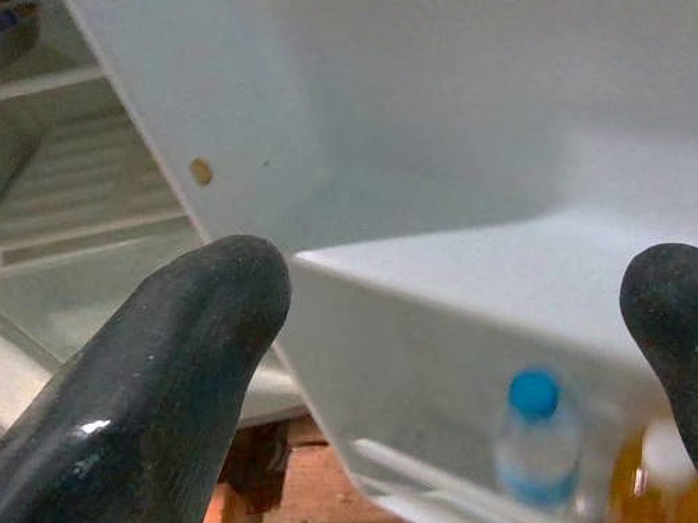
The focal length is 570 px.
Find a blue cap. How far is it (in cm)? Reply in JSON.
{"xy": [535, 389], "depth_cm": 36.5}
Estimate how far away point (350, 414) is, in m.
0.45
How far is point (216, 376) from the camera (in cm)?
7.2
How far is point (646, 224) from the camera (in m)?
0.27
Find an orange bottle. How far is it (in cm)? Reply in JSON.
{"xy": [659, 513], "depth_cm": 37.2}
